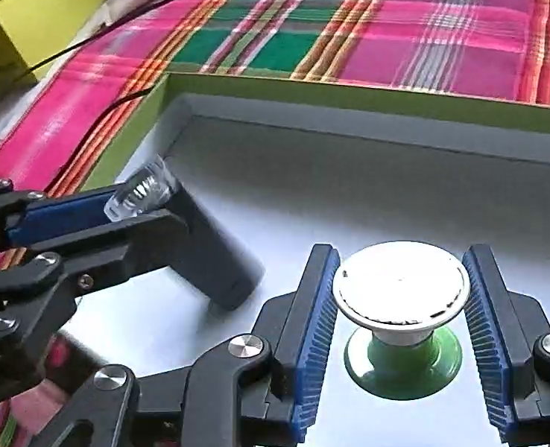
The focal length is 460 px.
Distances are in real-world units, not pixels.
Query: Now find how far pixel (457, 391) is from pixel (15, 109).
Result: 43.7 centimetres
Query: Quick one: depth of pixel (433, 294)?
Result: 10.1 centimetres
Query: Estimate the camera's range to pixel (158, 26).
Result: 36.4 centimetres
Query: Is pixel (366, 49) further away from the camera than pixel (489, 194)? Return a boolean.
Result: true
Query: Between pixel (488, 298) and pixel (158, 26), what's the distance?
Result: 36.1 centimetres
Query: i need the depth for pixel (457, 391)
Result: 14.4 centimetres
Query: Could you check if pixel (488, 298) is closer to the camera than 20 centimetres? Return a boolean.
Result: true
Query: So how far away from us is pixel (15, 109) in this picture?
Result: 39.3 centimetres
